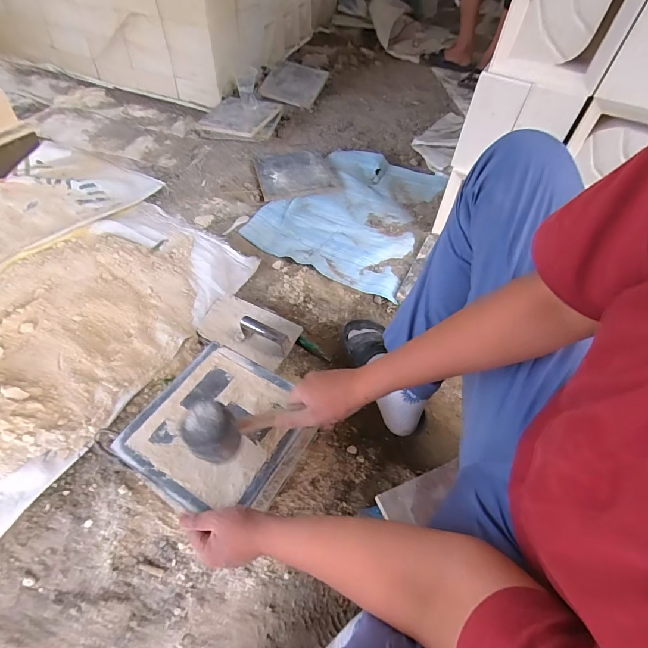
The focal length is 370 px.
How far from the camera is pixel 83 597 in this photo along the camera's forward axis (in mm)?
555

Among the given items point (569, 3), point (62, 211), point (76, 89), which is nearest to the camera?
point (569, 3)

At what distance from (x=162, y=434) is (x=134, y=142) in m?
1.160

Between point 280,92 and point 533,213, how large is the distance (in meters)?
1.449

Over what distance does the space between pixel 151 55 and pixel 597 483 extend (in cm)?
179.3

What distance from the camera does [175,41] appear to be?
51.64 inches

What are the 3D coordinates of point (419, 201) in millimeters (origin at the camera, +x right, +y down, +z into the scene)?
(309, -397, 1195)

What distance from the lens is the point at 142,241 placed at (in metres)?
1.017

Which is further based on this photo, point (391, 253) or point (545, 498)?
point (391, 253)

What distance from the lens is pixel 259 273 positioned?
989mm

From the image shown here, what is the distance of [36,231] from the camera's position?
0.994m

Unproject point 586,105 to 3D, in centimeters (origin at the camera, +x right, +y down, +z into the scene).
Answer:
(53.4, -44.5, 75.5)

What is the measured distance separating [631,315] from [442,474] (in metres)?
0.400

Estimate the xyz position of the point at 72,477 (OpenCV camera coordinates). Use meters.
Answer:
(-0.443, 0.270, 0.647)

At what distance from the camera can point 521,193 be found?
1.627 ft

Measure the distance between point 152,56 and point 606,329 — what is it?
1729 mm

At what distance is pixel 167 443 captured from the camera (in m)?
0.578

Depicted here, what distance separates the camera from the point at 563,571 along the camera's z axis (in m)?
0.215

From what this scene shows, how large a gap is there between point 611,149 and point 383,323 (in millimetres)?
610

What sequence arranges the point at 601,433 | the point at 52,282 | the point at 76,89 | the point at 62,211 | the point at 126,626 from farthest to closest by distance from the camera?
1. the point at 76,89
2. the point at 62,211
3. the point at 52,282
4. the point at 126,626
5. the point at 601,433

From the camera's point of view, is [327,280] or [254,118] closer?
[327,280]

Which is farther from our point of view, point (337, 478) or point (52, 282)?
point (52, 282)

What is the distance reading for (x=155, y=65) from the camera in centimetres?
141.3
